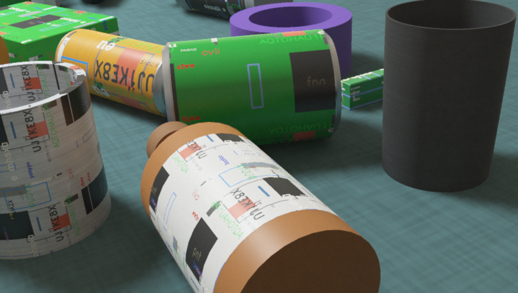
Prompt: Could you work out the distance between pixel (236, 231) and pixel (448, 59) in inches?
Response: 6.1

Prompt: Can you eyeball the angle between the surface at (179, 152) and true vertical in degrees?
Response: 61

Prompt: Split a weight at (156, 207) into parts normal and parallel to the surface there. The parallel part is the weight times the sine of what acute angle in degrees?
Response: 76

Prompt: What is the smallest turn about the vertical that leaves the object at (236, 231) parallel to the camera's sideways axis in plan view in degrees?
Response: 63

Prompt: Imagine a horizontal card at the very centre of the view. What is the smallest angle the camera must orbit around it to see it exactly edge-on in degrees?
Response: 27

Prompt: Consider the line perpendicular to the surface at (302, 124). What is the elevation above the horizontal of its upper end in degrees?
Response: 20

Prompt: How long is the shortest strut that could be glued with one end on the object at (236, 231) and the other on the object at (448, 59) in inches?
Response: 3.4

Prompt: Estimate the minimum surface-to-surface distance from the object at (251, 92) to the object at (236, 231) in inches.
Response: 0.8

